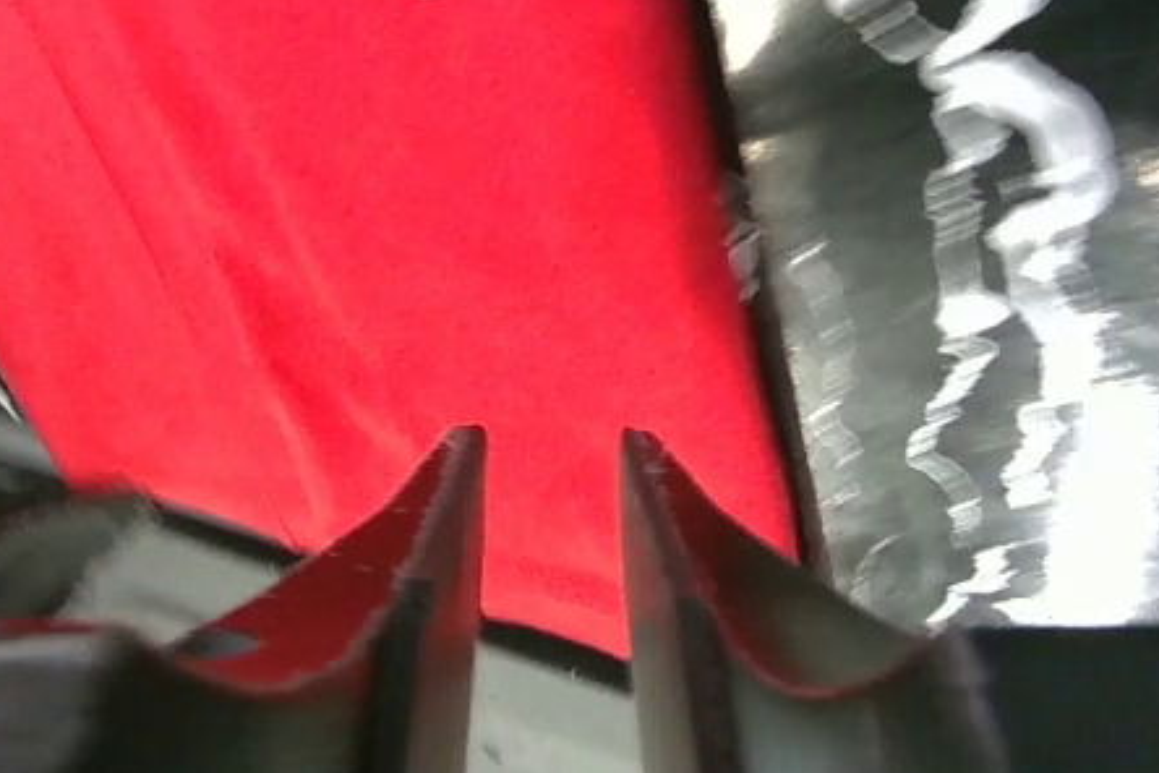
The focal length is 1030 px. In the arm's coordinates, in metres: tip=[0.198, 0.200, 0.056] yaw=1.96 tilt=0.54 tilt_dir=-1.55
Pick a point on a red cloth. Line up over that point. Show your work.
Red cloth: at (241, 11)
Going straight down, the gripper lands at: (668, 293)
Offset right in the picture ~ -0.083 m
Offset up in the picture ~ 0.036 m
Picture right, in the arm's axes = (cos(yaw), sin(yaw)) = (cos(1.96), sin(1.96)) = (-0.379, 0.925)
Picture up, in the arm's axes = (-sin(yaw), cos(yaw)) = (-0.925, -0.379)
Move = offset right * picture right + offset up * picture up = -0.083 * (-0.379, 0.925) + 0.036 * (-0.925, -0.379) = (-0.002, -0.090) m
Target = tip + move = (0.198, 0.200) + (-0.002, -0.090) = (0.196, 0.110) m
Length of the move = sqrt((-0.002)**2 + (-0.090)**2) = 0.090 m
Lined up before moving (within 0.02 m)? 0.090 >= 0.02, so no
